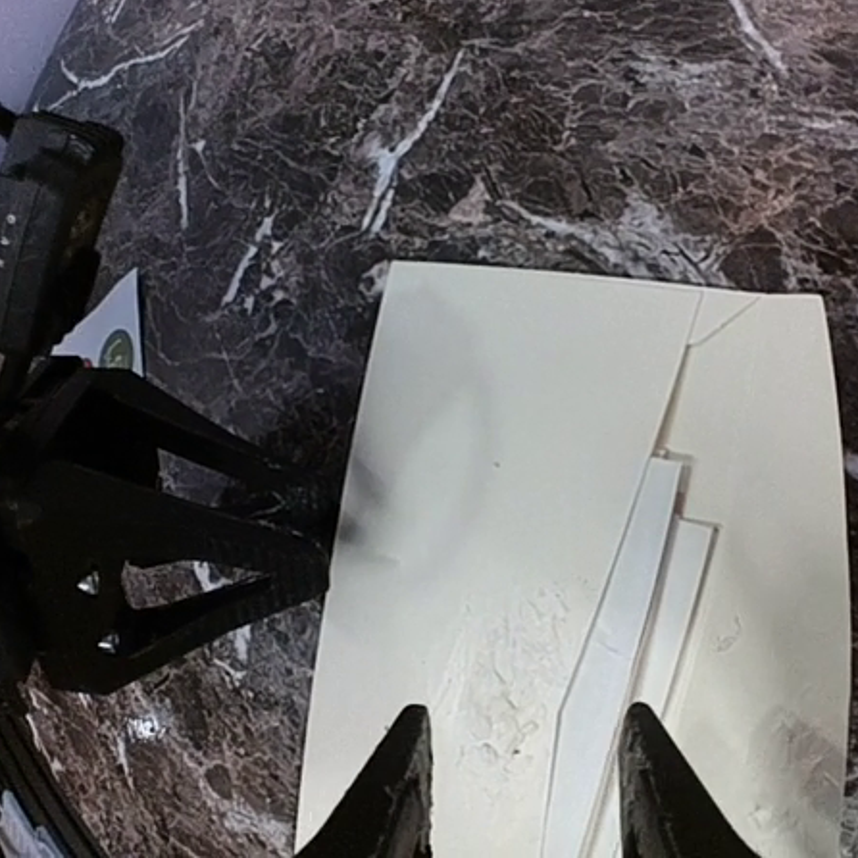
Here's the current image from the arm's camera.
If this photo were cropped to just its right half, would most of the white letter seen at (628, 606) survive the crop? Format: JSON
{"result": "yes"}
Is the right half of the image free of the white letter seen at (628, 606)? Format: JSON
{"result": "no"}
